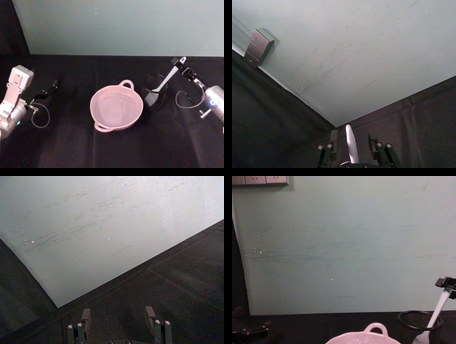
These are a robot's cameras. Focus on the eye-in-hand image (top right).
**Question:** Is the spot at 274,88 or is the spot at 390,96 the farther one from the camera?
**Answer:** The spot at 274,88 is more distant.

**Question:** quick q: the spot at 416,152 farther from cam than the spot at 339,56? True or false?
**Answer:** false

**Question:** i need the depth for the spot at 429,162
**Answer:** 238 mm, roughly.

**Question:** Distance of the spot at 237,32 from the lens?
**Answer:** I'd estimate 761 mm.

**Question:** distance from camera to the spot at 269,61?
**Answer:** The depth is 841 mm.

**Question:** From the spot at 237,32, how far is the spot at 269,61?
**Answer:** About 215 mm, straight-line.

**Question:** How far from the spot at 339,56 is the spot at 416,152?
**Answer:** Around 542 mm.

